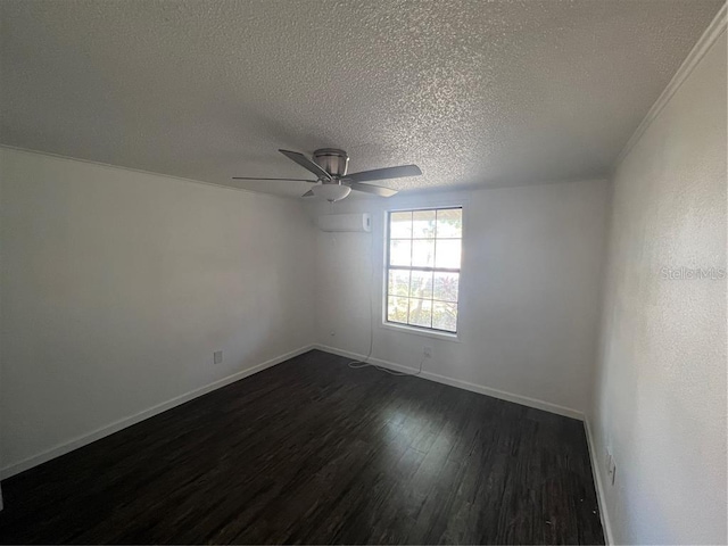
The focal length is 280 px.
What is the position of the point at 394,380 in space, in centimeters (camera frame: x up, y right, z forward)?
(-133, 37, 347)

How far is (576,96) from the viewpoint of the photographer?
46.0 inches

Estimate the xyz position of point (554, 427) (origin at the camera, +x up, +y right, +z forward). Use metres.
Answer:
(-1.42, 1.75, 2.58)

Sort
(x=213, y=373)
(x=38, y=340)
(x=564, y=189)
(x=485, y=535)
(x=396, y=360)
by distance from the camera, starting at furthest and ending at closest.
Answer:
(x=396, y=360) → (x=213, y=373) → (x=564, y=189) → (x=38, y=340) → (x=485, y=535)

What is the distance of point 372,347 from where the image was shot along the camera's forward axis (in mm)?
3961

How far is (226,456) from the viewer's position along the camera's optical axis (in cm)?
219

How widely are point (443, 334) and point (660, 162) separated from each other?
2.55 m

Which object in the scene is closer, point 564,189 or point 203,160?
point 203,160

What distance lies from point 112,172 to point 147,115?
1369 millimetres

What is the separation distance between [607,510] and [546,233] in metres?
2.14

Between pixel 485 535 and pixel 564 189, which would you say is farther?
pixel 564 189

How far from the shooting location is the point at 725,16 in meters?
0.72

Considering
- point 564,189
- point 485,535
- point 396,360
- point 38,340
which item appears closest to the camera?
point 485,535

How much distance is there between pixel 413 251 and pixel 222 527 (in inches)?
121

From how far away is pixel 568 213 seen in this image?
8.77ft

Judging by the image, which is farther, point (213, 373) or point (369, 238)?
point (369, 238)

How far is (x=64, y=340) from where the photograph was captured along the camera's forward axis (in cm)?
215

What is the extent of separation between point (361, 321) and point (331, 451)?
194 cm

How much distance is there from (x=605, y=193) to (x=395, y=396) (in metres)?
2.81

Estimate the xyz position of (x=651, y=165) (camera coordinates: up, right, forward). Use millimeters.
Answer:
(500, 1337, 1309)

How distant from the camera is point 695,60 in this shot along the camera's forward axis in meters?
0.89

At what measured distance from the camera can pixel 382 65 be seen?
3.14ft

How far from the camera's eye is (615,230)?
6.70 feet
